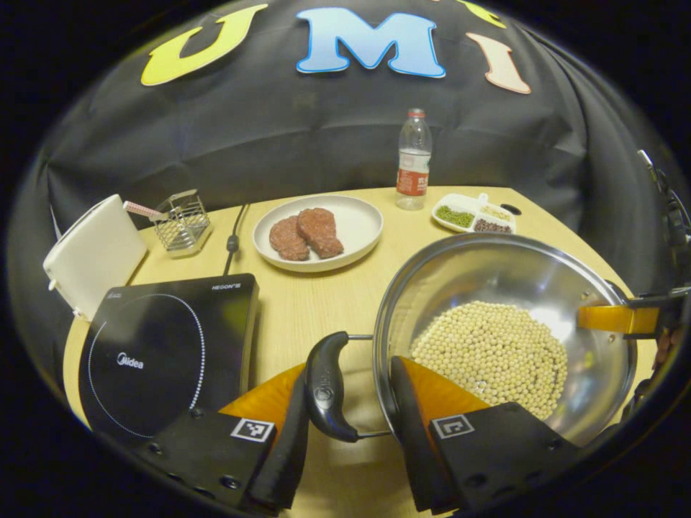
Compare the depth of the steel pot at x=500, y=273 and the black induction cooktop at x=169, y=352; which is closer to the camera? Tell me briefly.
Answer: Should be the black induction cooktop.
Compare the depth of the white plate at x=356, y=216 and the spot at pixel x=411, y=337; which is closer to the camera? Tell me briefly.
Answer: Should be the spot at pixel x=411, y=337.
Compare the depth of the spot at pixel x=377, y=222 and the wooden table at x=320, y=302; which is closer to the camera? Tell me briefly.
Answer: Should be the wooden table at x=320, y=302.
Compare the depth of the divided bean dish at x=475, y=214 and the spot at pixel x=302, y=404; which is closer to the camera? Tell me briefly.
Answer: Should be the spot at pixel x=302, y=404.
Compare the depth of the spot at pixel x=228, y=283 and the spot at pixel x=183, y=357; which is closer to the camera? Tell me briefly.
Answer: Should be the spot at pixel x=183, y=357.
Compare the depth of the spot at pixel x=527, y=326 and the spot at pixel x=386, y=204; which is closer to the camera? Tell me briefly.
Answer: Should be the spot at pixel x=527, y=326.
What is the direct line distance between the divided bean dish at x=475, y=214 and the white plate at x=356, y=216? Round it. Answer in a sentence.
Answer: They're about 0.24 metres apart.
